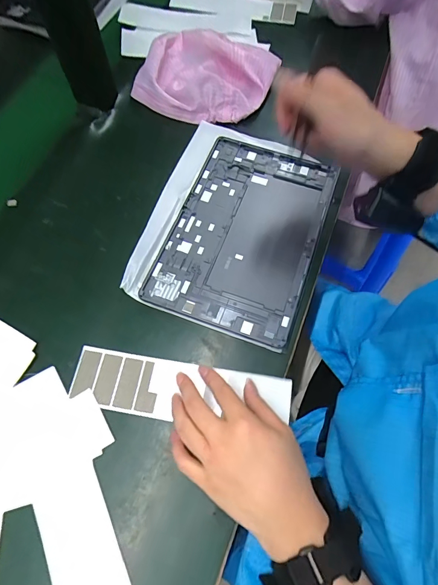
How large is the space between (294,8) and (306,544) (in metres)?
0.797

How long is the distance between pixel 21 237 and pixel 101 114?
0.213 metres

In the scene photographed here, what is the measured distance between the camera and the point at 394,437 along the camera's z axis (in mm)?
280

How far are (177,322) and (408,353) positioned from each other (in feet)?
0.729

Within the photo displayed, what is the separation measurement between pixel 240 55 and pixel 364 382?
1.541 feet

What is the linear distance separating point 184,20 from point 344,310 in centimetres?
57.8

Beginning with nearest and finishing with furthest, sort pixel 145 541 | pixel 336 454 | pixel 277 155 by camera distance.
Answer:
1. pixel 145 541
2. pixel 336 454
3. pixel 277 155

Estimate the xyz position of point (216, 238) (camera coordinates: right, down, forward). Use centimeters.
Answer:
(-0.3, -6.5, 43.1)

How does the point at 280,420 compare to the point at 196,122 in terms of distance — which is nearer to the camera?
the point at 280,420

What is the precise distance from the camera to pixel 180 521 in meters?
0.313

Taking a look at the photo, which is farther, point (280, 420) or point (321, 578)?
point (280, 420)

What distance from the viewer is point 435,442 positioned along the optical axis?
0.739 feet

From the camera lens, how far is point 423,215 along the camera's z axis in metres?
0.366

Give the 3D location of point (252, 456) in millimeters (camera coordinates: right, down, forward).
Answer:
(27, 131, 287)

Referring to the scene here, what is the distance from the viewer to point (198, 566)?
0.986 ft

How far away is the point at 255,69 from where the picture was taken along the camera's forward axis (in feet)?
1.688

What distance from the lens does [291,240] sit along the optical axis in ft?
1.688

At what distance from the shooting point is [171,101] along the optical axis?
0.500 meters

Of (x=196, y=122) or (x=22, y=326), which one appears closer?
(x=22, y=326)

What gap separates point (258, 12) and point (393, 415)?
0.719 meters

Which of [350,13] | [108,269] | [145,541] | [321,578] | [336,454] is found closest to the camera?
[321,578]

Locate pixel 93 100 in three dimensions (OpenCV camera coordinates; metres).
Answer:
(-0.177, -0.269, 0.503)

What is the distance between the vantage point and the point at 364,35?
662 mm
